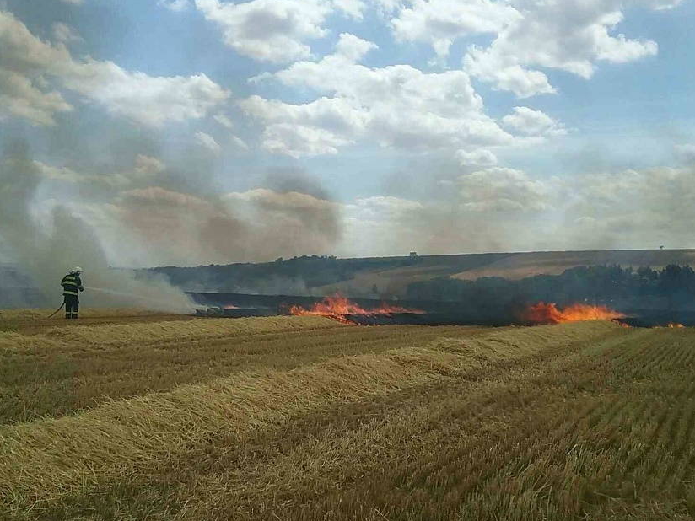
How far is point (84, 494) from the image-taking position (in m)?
5.05

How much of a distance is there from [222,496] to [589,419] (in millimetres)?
5428

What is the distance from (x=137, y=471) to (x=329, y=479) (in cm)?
202

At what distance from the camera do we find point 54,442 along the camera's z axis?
5.94 meters

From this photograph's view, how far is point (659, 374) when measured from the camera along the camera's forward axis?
1308cm

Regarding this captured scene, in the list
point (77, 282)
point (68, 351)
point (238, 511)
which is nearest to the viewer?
point (238, 511)

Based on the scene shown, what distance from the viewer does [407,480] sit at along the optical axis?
5.41 meters

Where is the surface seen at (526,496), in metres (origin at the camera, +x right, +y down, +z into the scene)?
(1.56, 2.07, 4.85)

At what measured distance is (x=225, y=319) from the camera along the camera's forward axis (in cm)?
2339

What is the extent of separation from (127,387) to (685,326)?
113ft

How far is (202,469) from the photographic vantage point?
5.74 meters

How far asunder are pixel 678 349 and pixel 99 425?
62.2 ft

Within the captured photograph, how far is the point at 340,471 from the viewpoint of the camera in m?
5.61

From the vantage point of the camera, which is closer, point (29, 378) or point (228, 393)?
point (228, 393)

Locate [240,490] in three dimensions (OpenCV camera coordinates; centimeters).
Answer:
(-99, 214, 511)

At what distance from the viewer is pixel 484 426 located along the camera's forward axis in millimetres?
7448

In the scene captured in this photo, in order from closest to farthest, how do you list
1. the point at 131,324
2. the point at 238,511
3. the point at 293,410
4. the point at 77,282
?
the point at 238,511, the point at 293,410, the point at 131,324, the point at 77,282

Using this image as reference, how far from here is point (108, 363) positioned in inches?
487

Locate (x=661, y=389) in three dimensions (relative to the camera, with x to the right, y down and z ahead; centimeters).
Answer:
(611, 253, 1089)

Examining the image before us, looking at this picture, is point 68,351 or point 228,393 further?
point 68,351

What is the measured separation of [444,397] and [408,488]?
14.3 feet

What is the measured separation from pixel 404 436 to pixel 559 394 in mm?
4410

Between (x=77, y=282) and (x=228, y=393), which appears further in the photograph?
(x=77, y=282)
